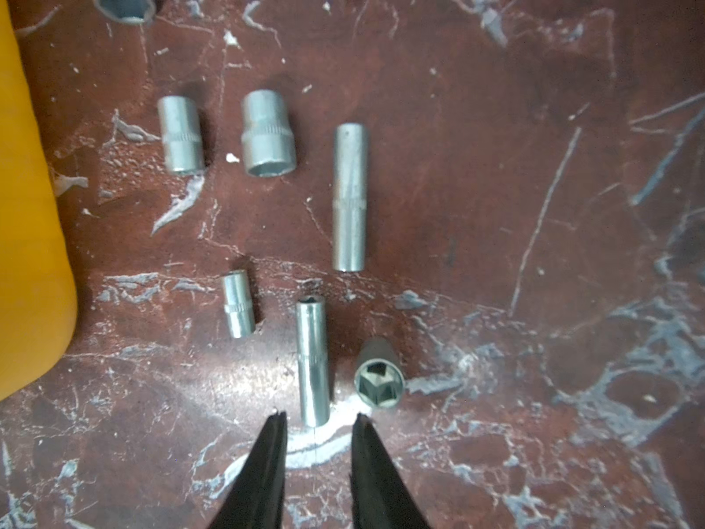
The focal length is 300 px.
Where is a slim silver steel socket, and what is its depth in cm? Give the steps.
Position in the image: (236, 283)
Edges: (232, 271), (243, 337)
Size in the image = √((243 - 232)² + (337 - 271)²) = 67 px
True size ≈ 2.5 cm
Distance = focal length · true size / size in the image = 300 · 2.5 / 67 = 11.2 cm
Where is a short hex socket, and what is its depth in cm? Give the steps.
Position in the image: (268, 136)
Edges: (241, 135), (291, 131)
Size in the image = √((291 - 241)² + (135 - 131)²) = 50 px
True size ≈ 1.7 cm
Distance = focal length · true size / size in the image = 300 · 1.7 / 50 = 10.2 cm
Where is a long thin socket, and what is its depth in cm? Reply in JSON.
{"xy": [312, 353], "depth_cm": 11.3}
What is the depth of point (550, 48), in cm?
9.4
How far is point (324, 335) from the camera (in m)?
0.11
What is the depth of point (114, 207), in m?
0.13
